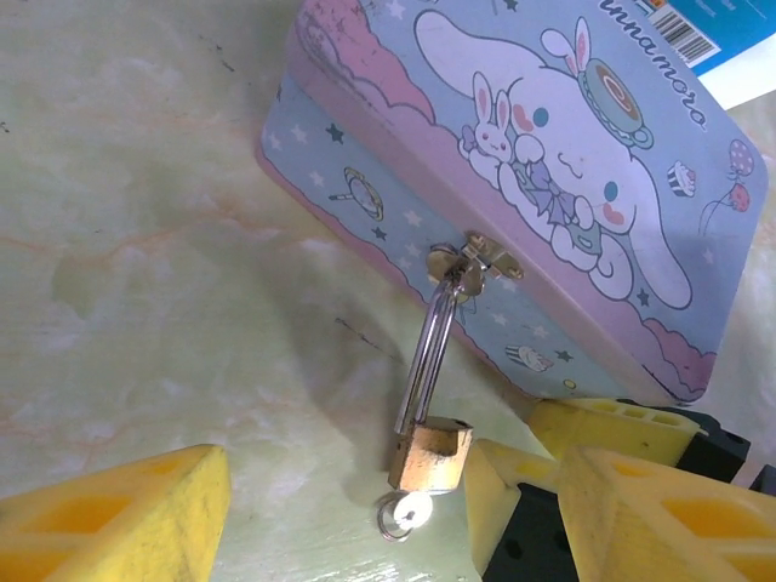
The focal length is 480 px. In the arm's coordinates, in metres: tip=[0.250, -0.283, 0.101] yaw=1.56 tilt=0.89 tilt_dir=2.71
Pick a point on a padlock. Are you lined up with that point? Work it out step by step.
Padlock: at (431, 451)
Spot straight below the gripper: (283, 430)
Gap right in the image ~ 0.045 m
Gap up in the image ~ -0.007 m
Image right, in the arm's axes = (cos(yaw), sin(yaw)) = (cos(1.56), sin(1.56)) = (0.011, 1.000)
Image up, in the arm's axes = (-sin(yaw), cos(yaw)) = (-1.000, 0.011)
Move = gap right * image right + gap up * image up = 0.045 * (0.011, 1.000) + (-0.007) * (-1.000, 0.011) = (0.007, 0.045) m
Goal = tip + move = (0.250, -0.283) + (0.007, 0.045) = (0.257, -0.238) m
Distance to move = sqrt(0.007**2 + 0.045**2) = 0.046 m
Lined up (within 0.02 m)? 0.046 >= 0.02, so no
